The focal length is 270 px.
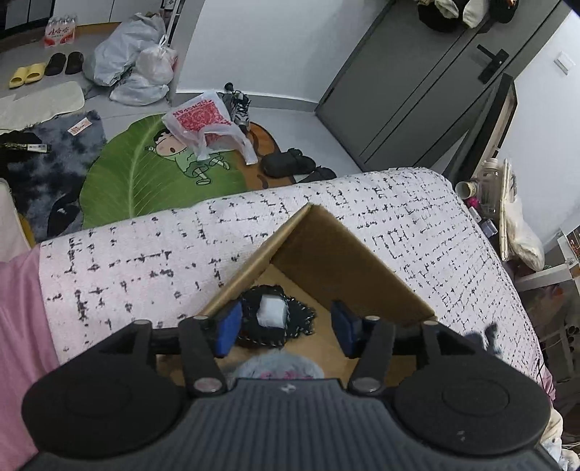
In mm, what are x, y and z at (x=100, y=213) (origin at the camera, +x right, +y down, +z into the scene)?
(-527, -79, 626)

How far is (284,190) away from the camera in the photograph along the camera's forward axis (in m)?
0.335

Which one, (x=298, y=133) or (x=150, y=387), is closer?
(x=150, y=387)

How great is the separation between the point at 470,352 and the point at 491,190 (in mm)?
950

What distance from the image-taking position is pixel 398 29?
38.61 inches

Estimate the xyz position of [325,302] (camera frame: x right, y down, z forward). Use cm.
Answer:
(3.8, 6.1, 26.3)

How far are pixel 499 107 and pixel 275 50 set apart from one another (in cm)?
97.9

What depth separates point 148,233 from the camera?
0.720 ft

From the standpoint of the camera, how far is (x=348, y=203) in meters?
0.374

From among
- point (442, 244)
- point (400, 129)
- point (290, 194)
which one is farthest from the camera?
point (400, 129)

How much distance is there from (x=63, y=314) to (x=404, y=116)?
142.4 centimetres

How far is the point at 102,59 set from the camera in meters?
0.748

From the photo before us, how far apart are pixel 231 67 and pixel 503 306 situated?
1.320 m

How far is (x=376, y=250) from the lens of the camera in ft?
1.183

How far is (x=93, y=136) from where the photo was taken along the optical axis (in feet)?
2.426

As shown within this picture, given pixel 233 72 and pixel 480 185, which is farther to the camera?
pixel 233 72

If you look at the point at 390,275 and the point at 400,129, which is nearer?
the point at 390,275

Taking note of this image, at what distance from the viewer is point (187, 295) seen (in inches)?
8.25

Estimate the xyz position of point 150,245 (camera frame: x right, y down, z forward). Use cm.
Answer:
(-12.0, 0.4, 21.4)

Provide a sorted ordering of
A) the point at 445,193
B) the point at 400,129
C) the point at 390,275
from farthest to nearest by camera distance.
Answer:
the point at 400,129, the point at 445,193, the point at 390,275

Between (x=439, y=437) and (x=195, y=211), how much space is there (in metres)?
0.262

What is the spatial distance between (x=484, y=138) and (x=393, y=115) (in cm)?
64.4

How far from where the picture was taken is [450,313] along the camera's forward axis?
35.2 centimetres
